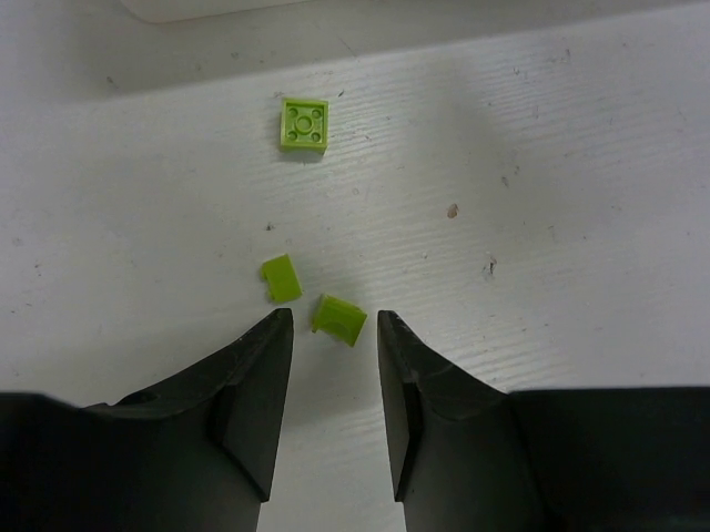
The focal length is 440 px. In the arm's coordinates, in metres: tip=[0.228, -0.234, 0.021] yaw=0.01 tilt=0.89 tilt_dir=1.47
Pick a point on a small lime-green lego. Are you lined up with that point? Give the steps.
Small lime-green lego: at (338, 316)
Where the gripper would land if it went straight down: (340, 318)
Gap right in the image: about -0.001 m
Gap up in the image: about 0.000 m
Image right, in the arm's axes = (cos(yaw), sin(yaw)) = (cos(0.01), sin(0.01)) = (1.000, 0.010)
Image up, in the arm's axes = (-sin(yaw), cos(yaw)) = (-0.010, 1.000)
Move = gap right * image right + gap up * image up = -0.001 * (1.000, 0.010) + 0.000 * (-0.010, 1.000) = (-0.001, 0.000) m
Goal = tip + move = (0.228, -0.234) + (-0.001, 0.000) = (0.227, -0.234) m
Distance to move = sqrt((-0.001)^2 + 0.000^2) = 0.001 m
Lined up (within 0.02 m)? 0.001 < 0.02, so yes
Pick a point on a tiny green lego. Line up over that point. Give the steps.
Tiny green lego: at (304, 116)
Where the gripper would land if it went straight down: (340, 318)
Gap right in the image: about -0.012 m
Gap up in the image: about 0.069 m
Image right, in the arm's axes = (cos(yaw), sin(yaw)) = (cos(0.01), sin(0.01)) = (1.000, 0.010)
Image up, in the arm's axes = (-sin(yaw), cos(yaw)) = (-0.010, 1.000)
Move = gap right * image right + gap up * image up = -0.012 * (1.000, 0.010) + 0.069 * (-0.010, 1.000) = (-0.013, 0.069) m
Goal = tip + move = (0.228, -0.234) + (-0.013, 0.069) = (0.215, -0.165) m
Distance to move = sqrt((-0.013)^2 + 0.069^2) = 0.070 m
Lined up to begin with (within 0.02 m)? 0.070 >= 0.02, so no
